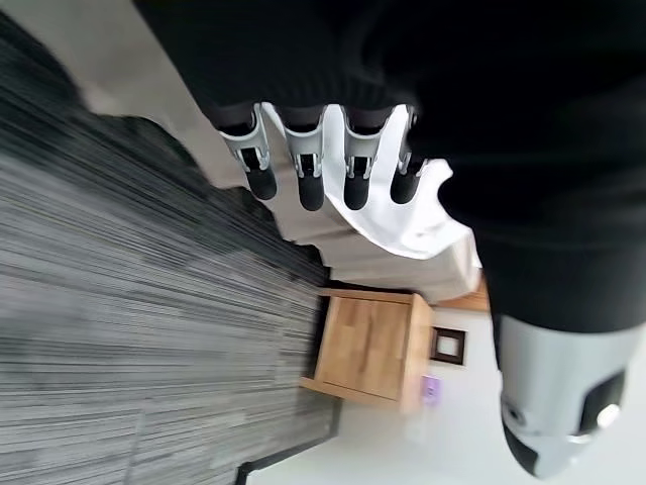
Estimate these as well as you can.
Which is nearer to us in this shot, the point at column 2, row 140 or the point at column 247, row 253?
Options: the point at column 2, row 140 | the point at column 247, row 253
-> the point at column 2, row 140
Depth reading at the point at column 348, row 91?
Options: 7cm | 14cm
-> 7cm
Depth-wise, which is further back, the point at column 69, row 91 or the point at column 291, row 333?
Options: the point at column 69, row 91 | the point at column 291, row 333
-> the point at column 291, row 333
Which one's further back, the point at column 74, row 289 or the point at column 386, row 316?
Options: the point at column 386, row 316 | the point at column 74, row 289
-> the point at column 386, row 316
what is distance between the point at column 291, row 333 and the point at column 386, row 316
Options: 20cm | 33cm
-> 33cm
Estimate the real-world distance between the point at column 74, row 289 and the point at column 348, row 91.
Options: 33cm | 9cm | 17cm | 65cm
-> 65cm
